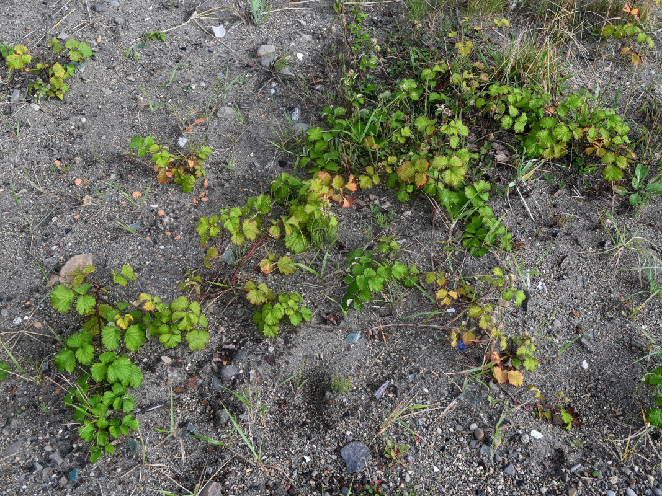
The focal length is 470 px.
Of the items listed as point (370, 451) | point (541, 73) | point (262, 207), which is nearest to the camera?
point (370, 451)

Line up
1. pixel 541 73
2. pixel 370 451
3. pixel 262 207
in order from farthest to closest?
pixel 541 73 > pixel 262 207 > pixel 370 451

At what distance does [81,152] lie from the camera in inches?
108

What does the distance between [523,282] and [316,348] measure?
3.77 ft

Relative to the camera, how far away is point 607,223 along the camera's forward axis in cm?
265

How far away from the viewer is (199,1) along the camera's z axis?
11.1 ft

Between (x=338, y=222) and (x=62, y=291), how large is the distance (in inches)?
55.8

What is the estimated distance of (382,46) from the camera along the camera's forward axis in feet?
10.5

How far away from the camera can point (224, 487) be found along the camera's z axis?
1949 millimetres

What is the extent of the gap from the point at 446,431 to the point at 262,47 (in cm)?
266

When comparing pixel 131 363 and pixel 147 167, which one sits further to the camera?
pixel 147 167

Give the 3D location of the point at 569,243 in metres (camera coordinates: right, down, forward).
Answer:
(1.32, -0.03, 2.61)

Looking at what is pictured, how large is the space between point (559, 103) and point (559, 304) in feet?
4.03

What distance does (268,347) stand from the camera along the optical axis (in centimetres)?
228

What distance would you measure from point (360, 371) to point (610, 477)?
3.76ft

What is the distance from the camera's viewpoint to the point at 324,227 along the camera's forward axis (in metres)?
2.46

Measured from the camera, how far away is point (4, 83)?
2885 mm

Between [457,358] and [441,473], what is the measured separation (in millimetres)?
523

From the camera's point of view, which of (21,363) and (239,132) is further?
(239,132)

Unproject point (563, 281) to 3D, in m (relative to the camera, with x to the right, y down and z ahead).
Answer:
(1.24, 0.18, 2.51)

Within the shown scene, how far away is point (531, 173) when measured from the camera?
2704mm

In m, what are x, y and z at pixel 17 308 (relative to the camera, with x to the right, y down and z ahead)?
(-1.57, 0.30, 2.29)

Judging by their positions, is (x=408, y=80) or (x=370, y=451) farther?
(x=408, y=80)
